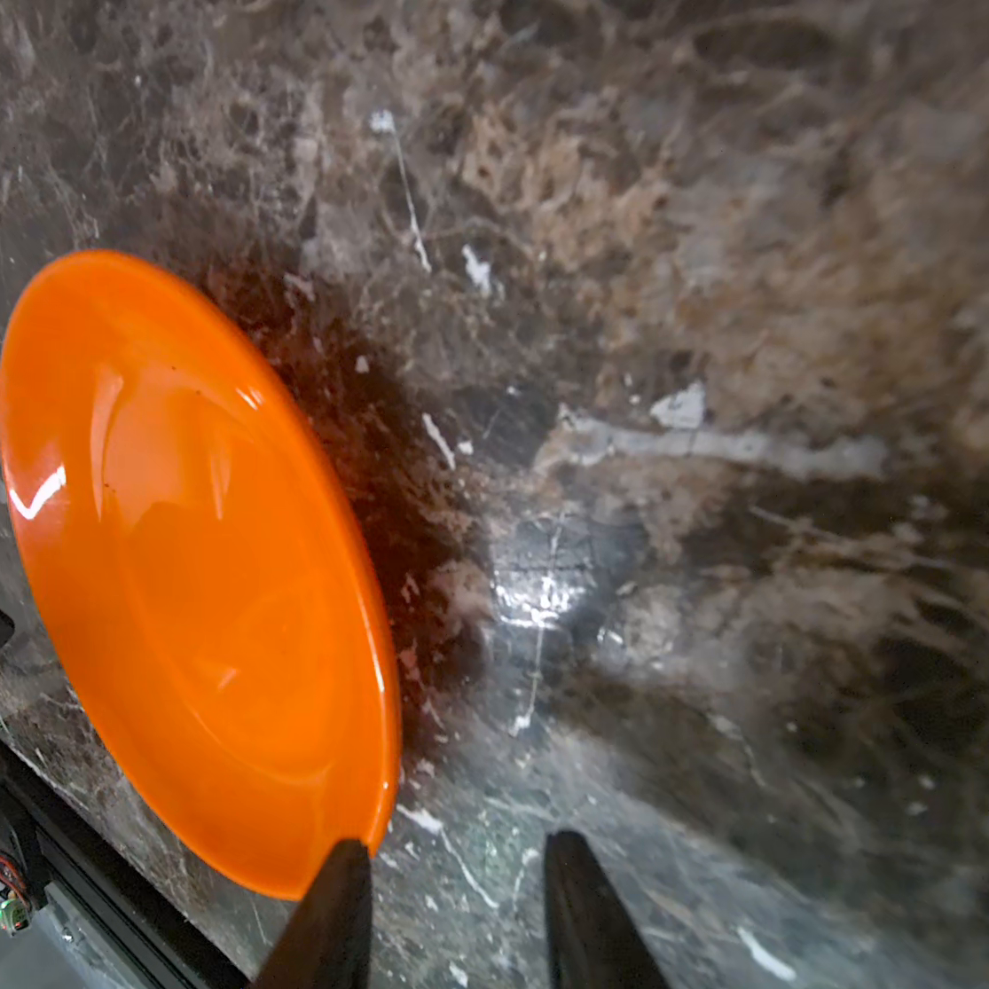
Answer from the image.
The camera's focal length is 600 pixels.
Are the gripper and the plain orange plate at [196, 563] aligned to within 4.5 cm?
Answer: Nope.
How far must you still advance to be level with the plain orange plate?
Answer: Approx. 7.5 cm.
